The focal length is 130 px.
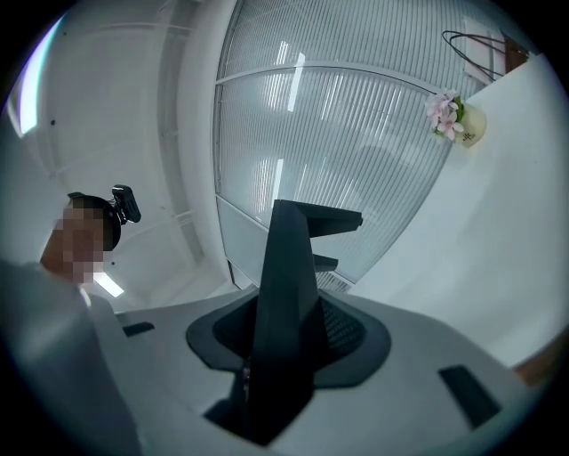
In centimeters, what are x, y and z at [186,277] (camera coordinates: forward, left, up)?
(248.5, 224.1, -117.5)

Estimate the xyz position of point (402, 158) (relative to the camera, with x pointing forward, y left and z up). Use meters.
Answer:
(0.414, -0.470, 0.271)

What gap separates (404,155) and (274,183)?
707 millimetres

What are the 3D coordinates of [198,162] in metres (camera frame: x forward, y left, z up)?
(1.281, 0.991, 0.701)

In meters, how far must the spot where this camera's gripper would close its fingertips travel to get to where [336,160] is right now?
0.638

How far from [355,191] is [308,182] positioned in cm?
24.6

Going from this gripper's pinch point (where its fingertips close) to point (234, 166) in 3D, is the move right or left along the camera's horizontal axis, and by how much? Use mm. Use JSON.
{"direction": "left", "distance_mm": 419}

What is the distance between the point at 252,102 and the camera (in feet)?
2.211

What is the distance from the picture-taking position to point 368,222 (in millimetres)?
603

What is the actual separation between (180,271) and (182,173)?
2034 millimetres

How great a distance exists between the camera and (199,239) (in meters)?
2.458

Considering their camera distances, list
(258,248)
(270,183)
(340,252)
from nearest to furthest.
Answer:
(340,252) < (270,183) < (258,248)

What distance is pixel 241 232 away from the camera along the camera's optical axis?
51.41 inches

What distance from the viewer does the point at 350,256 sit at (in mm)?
727

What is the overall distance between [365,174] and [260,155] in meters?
0.635

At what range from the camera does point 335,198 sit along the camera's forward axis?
2.151 ft

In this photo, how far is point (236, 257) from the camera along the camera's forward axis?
5.470ft

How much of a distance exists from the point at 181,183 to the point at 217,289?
210.1 centimetres

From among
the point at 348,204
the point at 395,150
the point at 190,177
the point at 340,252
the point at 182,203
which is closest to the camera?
the point at 395,150

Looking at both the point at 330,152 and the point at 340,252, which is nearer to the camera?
the point at 330,152

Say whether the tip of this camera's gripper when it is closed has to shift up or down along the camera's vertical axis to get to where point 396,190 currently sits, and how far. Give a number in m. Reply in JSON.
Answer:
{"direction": "up", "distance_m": 0.202}

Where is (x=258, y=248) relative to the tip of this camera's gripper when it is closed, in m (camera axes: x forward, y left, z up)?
(1.125, 0.259, -0.165)

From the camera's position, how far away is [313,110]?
52.7 cm

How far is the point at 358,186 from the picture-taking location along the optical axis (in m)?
0.569

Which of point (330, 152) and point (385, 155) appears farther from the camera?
point (330, 152)

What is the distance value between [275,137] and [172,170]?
1916mm

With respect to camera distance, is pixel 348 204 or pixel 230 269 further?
pixel 230 269
